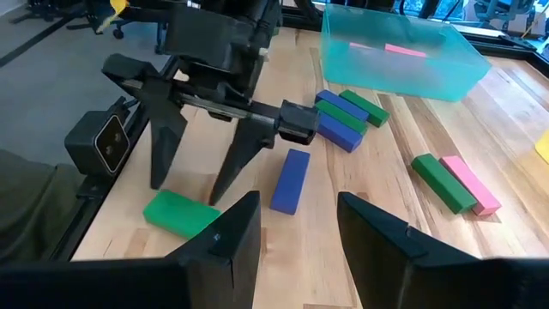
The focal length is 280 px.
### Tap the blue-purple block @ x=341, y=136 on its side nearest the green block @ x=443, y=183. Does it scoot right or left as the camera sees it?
left

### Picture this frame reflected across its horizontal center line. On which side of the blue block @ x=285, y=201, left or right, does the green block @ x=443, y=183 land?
right

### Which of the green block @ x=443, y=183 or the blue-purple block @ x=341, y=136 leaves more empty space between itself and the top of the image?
the green block

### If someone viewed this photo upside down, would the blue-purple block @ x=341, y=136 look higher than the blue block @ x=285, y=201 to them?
no

